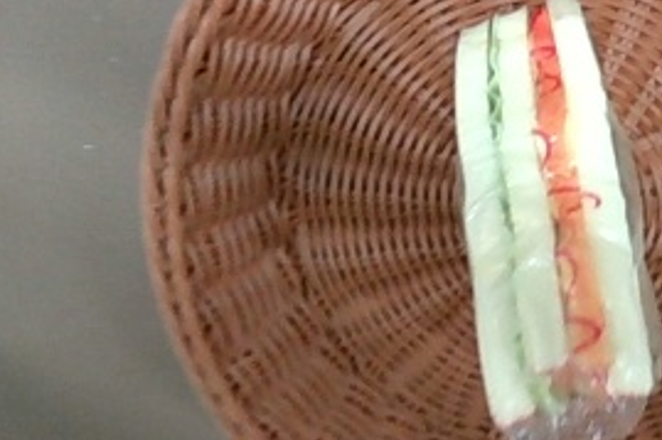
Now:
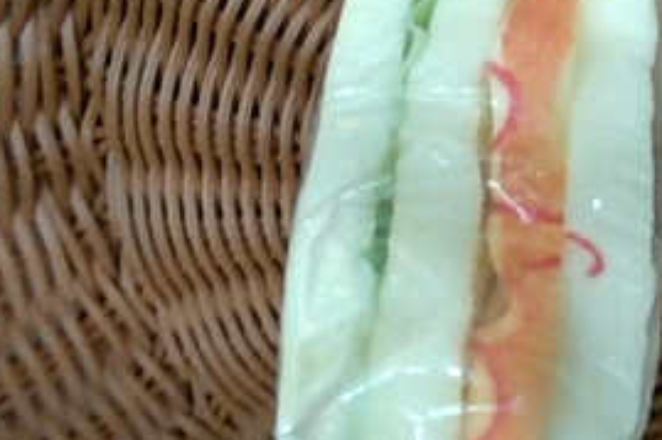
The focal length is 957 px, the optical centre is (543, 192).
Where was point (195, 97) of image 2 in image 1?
[350, 185]
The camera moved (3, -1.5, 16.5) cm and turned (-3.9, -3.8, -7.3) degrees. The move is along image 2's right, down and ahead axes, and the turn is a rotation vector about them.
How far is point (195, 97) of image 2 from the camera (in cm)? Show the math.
In image 1: (350, 185)
Lens distortion: small
Corrected for the turn = (350, 185) rotated by (3.9, 3.8, 7.3) degrees = (421, 100)
Shift in x = 421 - 195 = 226 px
Pixels from centre = 421 - 543 = -122 px
Depth = (focal length × move right - pixels from centre × move ahead) / shift = (957 × 3 - (-122) × 16.5) / 226 = (2871 - (-2013)) / 226 = 4884 / 226 = 21.6 cm
